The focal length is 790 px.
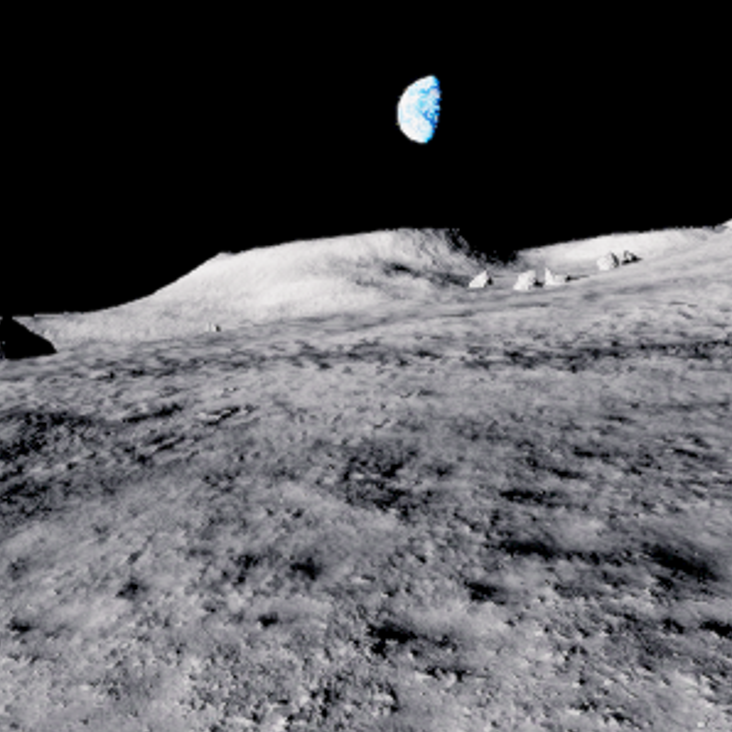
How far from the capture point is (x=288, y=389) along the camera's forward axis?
28.1 m

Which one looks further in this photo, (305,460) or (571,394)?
(571,394)

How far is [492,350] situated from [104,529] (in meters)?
21.8

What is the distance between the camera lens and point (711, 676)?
560 cm

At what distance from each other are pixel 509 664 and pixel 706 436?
760cm

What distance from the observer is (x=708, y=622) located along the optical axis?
20.9ft

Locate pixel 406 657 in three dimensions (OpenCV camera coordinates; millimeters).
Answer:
(393, 2307, 6810)

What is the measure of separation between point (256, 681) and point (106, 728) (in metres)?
1.07

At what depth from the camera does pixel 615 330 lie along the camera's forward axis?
1286 inches

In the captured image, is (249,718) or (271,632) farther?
(271,632)

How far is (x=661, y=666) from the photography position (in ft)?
19.2

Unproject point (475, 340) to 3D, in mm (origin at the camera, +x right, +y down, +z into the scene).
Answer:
(5462, -1347, 37997)

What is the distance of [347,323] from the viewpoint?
7699 centimetres

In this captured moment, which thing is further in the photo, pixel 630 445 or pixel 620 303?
pixel 620 303

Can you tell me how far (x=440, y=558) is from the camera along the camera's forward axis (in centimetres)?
893

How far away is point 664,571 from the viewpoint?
7.51 m

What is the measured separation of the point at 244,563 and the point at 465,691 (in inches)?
172

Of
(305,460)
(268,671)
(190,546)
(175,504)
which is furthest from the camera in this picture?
(305,460)

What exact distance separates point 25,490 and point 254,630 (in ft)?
33.5

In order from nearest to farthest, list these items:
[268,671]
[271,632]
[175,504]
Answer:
[268,671] < [271,632] < [175,504]

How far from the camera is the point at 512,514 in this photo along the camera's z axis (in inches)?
395

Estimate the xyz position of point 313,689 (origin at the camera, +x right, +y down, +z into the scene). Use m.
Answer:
(-0.33, 2.42, 6.59)

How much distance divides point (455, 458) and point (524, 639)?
23.0 feet
